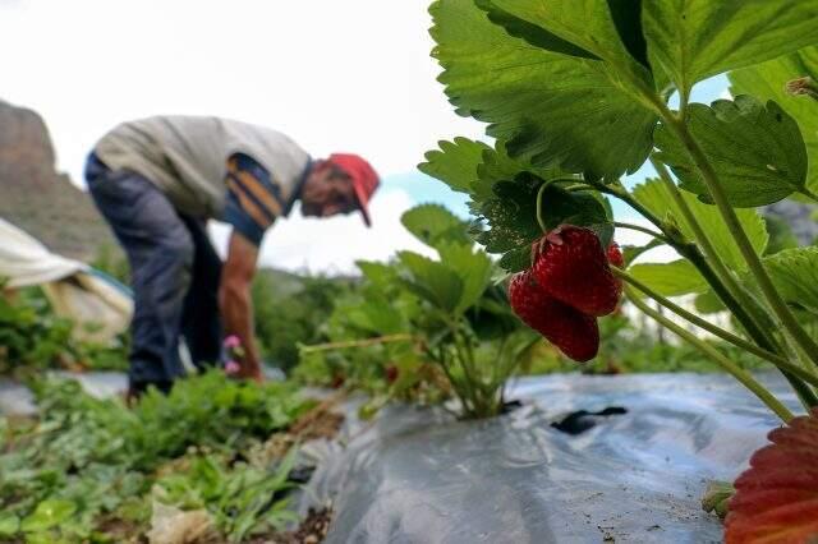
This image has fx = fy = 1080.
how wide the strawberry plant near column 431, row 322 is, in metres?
Roughly 0.234 m.
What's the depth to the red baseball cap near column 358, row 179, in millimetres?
The depth is 2725 mm.
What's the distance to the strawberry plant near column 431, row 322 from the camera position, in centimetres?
125.3 cm from the camera.
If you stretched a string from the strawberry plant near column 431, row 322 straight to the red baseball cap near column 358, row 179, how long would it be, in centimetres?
I'd say 150.9 cm.
